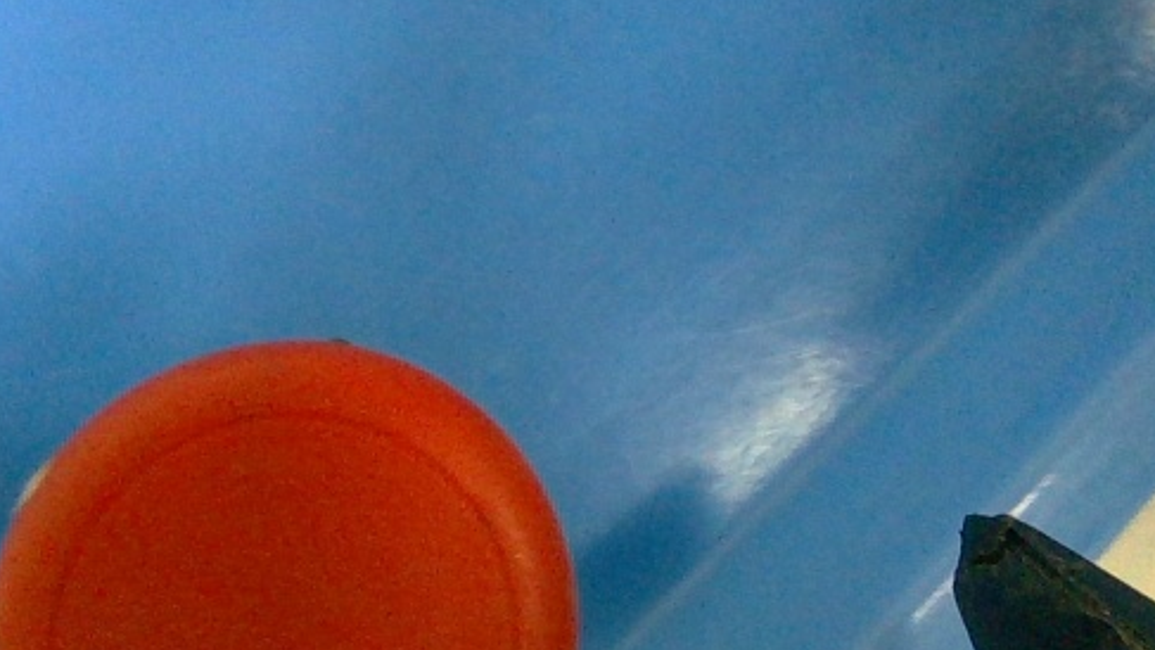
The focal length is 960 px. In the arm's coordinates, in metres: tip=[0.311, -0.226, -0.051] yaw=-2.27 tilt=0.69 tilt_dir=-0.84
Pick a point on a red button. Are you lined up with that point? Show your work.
Red button: pixel (278, 610)
Spot straight below the gripper: (530, 546)
Offset right in the picture ≈ -0.026 m
Offset up in the picture ≈ 0.002 m
Picture right, in the arm's axes = (cos(yaw), sin(yaw)) = (cos(-2.27), sin(-2.27)) = (-0.644, -0.765)
Picture up, in the arm's axes = (-sin(yaw), cos(yaw)) = (0.765, -0.644)
Move = offset right × picture right + offset up × picture up = -0.026 × (-0.644, -0.765) + 0.002 × (0.765, -0.644) = (0.018, 0.019) m
Target = tip + move = (0.311, -0.226) + (0.018, 0.019) = (0.329, -0.207) m
Distance to move = √(0.018² + 0.019²) = 0.026 m
Lined up (within 0.02 m)? 0.026 ≥ 0.02, so no
